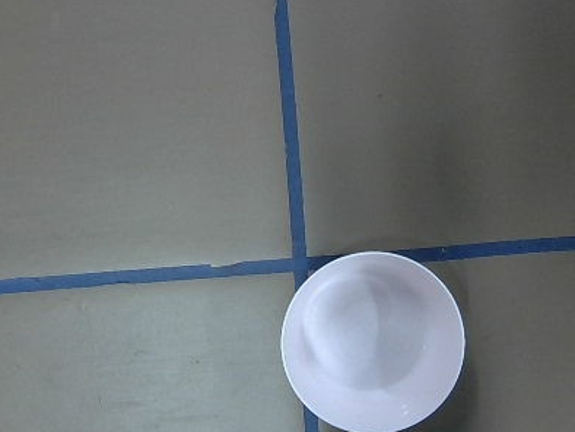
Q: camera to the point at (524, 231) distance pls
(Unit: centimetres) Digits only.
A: 47.3
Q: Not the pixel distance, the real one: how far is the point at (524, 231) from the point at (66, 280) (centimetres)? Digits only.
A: 32.8
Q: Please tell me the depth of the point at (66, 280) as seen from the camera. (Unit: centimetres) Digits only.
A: 48.5
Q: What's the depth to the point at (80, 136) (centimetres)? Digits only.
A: 48.3
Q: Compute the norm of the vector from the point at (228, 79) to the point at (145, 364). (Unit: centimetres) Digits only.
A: 21.1
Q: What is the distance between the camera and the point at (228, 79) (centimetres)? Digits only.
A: 47.8
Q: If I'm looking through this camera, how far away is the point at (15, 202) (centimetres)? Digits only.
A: 48.5
